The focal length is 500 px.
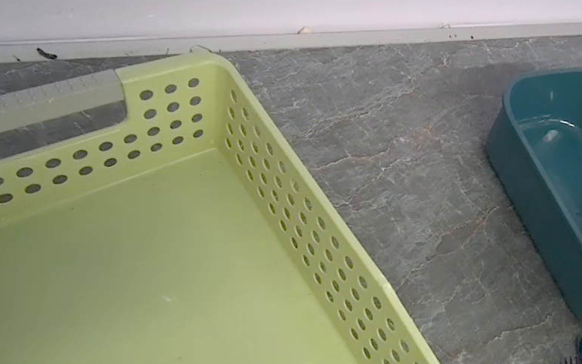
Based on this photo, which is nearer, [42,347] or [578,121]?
[42,347]

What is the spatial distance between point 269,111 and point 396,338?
0.233 metres

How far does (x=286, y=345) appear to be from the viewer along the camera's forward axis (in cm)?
35.1

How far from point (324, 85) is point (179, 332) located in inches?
9.59

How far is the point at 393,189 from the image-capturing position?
43.7 centimetres

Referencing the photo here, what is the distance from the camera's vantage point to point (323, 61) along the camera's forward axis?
50.5 cm

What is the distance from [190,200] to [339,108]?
6.13 inches

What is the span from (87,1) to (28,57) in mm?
60

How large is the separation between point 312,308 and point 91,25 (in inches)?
11.50

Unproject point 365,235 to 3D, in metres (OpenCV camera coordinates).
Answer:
(0.061, 0.041, 0.409)

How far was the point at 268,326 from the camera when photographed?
1.172 feet

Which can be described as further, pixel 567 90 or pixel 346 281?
pixel 567 90

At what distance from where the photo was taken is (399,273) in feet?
1.287

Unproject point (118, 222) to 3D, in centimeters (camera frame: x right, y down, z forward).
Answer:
(-10.8, 2.7, 38.7)

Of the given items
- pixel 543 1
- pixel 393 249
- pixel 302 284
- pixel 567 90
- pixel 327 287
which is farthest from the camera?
pixel 543 1

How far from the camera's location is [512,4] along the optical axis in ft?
1.953

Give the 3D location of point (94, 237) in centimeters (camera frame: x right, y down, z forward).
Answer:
(-12.0, 3.6, 38.0)

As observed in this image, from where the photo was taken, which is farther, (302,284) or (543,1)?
(543,1)

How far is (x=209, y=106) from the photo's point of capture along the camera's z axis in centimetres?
39.4

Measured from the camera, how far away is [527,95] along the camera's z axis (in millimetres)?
465

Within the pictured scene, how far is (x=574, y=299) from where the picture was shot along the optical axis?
0.373 metres

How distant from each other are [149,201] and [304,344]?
0.470ft

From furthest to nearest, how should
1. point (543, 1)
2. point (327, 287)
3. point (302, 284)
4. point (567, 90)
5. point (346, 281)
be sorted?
point (543, 1) → point (567, 90) → point (302, 284) → point (327, 287) → point (346, 281)
